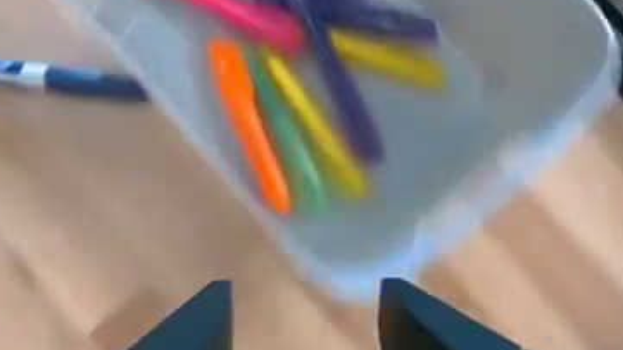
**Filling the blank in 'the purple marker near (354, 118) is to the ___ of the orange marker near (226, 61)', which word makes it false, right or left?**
Left.

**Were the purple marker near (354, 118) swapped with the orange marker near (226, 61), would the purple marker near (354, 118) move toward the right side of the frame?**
No.

